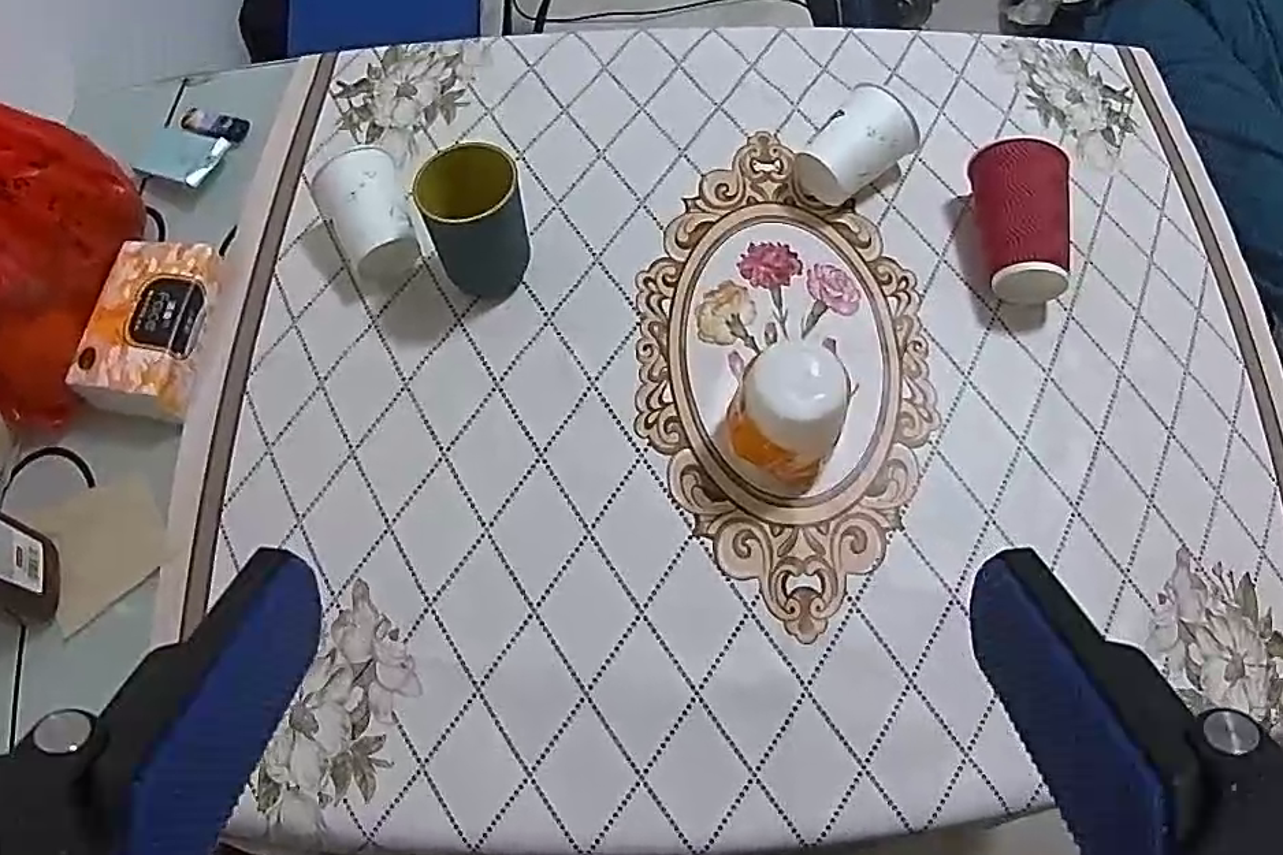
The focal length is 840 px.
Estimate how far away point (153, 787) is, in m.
0.065
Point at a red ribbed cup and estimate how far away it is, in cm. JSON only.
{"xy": [1018, 218], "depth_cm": 56.7}
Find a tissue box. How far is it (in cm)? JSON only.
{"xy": [148, 329], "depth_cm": 54.7}
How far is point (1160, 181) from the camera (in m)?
0.659
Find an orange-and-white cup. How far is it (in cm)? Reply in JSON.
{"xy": [784, 419], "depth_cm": 46.7}
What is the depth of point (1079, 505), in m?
0.517
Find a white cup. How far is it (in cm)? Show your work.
Position in the image: (361, 214)
Opposite edges: (345, 152), (396, 289)
Size in pixels = √((396 − 345)² + (289 − 152)²) = 146 px
Actual size ≈ 11.2 cm
Depth = focal length × actual size / size in pixels = 840 × 11.2 / 146 = 64.4 cm
